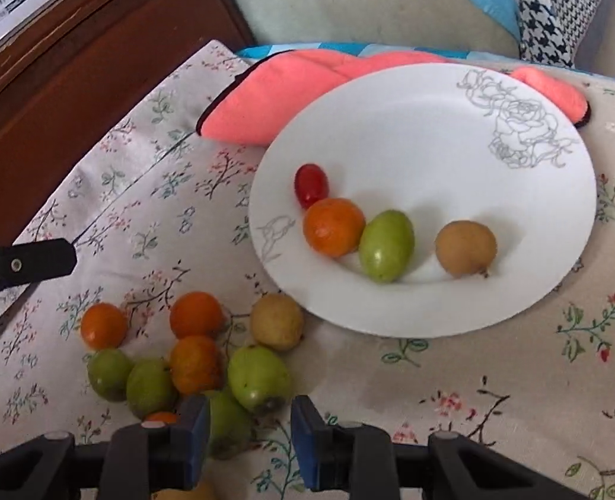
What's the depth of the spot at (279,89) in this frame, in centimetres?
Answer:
33.3 cm
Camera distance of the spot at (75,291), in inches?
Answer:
12.2 in
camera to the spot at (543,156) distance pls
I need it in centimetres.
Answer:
22.2 cm
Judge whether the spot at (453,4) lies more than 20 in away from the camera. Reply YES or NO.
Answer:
NO
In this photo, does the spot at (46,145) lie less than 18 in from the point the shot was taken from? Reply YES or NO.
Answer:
YES
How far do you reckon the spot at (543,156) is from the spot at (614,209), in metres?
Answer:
0.050 m
